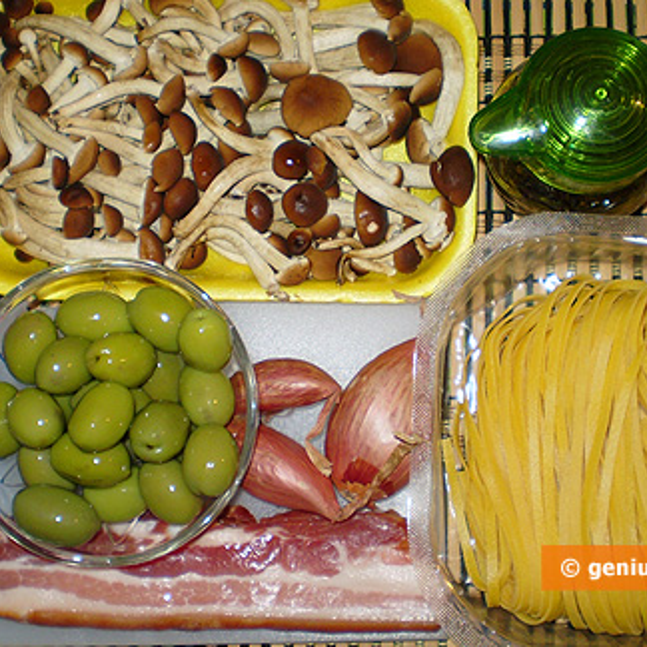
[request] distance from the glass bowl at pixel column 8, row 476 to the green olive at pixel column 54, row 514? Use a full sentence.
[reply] A straight line from the glass bowl at pixel column 8, row 476 to the green olive at pixel column 54, row 514 would be 41 mm long.
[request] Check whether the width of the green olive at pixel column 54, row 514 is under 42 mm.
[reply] yes
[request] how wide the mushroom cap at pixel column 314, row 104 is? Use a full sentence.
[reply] From the image, the width of the mushroom cap at pixel column 314, row 104 is estimated at 28 mm.
